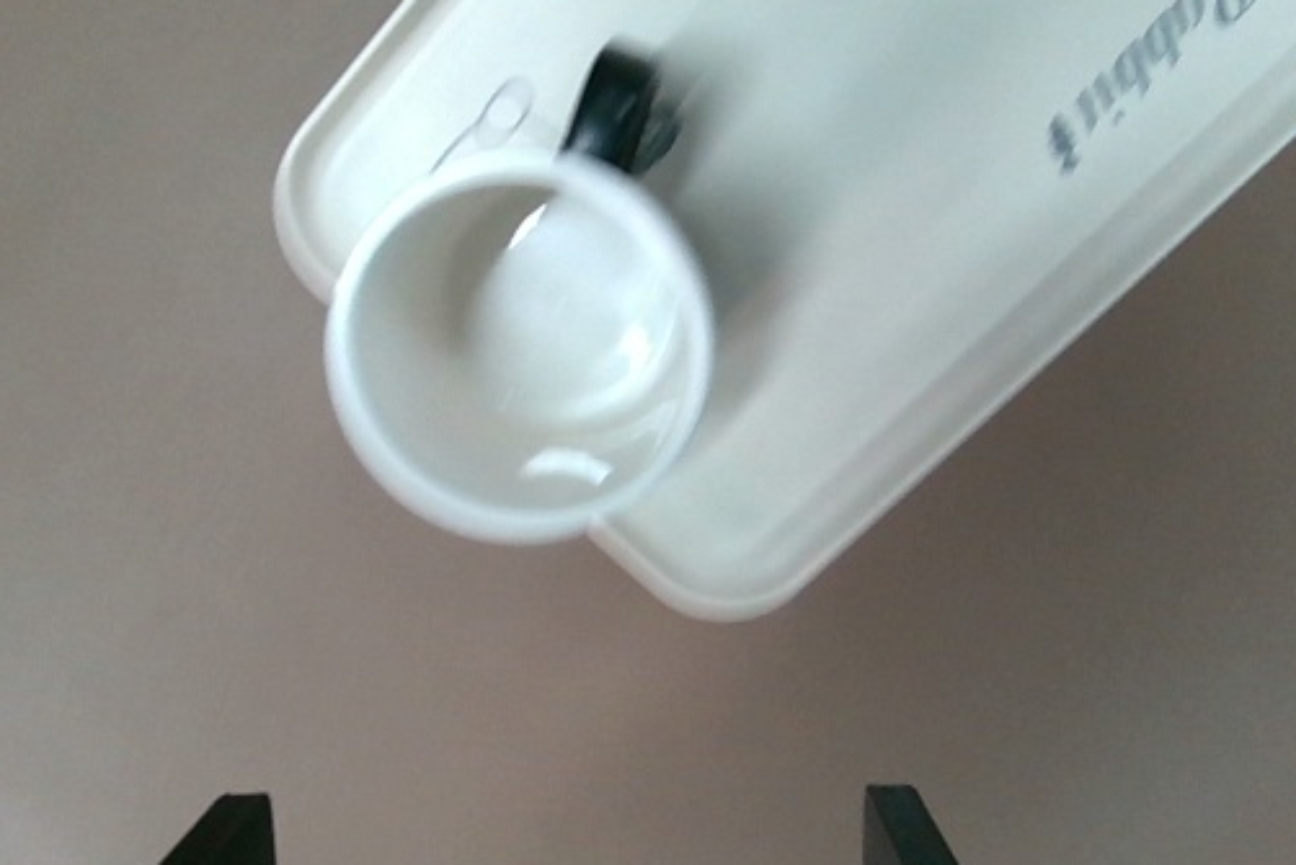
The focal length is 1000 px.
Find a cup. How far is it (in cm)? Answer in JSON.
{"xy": [520, 352], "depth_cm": 32.6}
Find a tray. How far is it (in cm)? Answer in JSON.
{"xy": [966, 192], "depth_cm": 31.5}
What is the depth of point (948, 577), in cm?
35.4
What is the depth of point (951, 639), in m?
0.361
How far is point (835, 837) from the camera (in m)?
0.385
